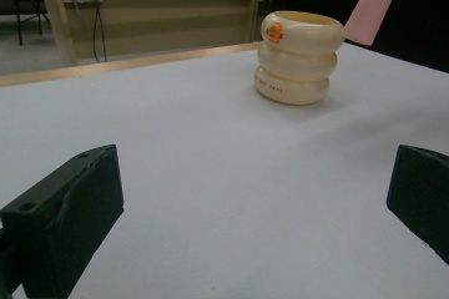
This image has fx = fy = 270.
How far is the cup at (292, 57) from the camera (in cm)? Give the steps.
True span ≈ 9.9 cm
Opposite edges: (257, 52), (336, 64)
Span in pixels = √((336 - 257)² + (64 - 52)²) = 80 px
Depth = focal length · true span / span in pixels = 270 · 9.9 / 80 = 33.4 cm
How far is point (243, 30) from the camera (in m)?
1.88
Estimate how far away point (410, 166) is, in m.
0.08
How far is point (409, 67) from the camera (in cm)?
53.0
